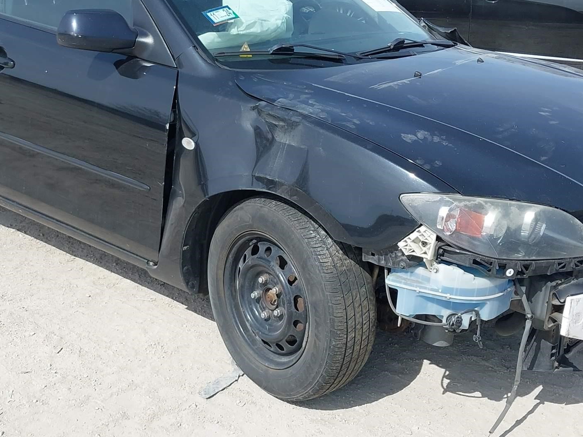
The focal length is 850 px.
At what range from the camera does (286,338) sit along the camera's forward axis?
307 cm

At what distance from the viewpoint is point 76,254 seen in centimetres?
432

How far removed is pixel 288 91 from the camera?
305 centimetres

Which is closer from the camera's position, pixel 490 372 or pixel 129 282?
pixel 490 372

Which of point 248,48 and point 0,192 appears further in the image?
point 0,192

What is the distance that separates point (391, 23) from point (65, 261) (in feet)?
6.53

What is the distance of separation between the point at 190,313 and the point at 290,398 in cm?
87

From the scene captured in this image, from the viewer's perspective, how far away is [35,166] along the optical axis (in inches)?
146

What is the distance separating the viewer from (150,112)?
10.6ft

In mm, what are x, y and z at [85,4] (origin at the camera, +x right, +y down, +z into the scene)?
(-875, -910, 3522)

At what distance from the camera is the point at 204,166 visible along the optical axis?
10.2 feet

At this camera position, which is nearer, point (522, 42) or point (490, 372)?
point (490, 372)

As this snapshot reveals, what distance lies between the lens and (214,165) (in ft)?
10.1

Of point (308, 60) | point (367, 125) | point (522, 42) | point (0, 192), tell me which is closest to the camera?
point (367, 125)

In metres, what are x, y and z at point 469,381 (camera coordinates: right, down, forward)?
(0.68, 0.62, 3.37)

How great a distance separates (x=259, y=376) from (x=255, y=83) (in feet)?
3.52

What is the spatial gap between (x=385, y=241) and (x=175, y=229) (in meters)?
0.91

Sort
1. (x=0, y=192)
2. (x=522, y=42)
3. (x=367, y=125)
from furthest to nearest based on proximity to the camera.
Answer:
(x=522, y=42) → (x=0, y=192) → (x=367, y=125)

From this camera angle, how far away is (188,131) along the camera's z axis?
3142mm

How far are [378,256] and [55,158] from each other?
5.17 ft

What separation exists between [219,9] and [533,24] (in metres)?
5.45

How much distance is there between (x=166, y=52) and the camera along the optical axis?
3235 mm

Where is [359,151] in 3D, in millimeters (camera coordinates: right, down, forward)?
(218, -217, 2770)
